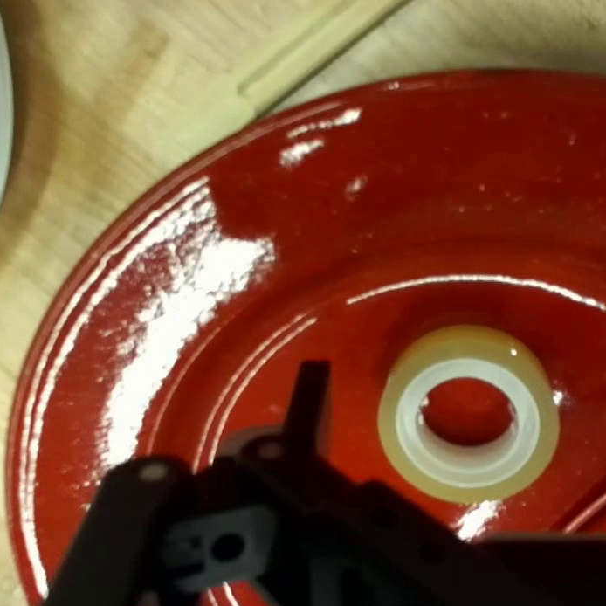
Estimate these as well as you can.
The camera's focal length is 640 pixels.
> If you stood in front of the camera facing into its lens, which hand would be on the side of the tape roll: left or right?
Left.
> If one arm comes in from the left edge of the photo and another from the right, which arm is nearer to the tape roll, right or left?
Right.
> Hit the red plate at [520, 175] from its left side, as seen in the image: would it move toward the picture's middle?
No.
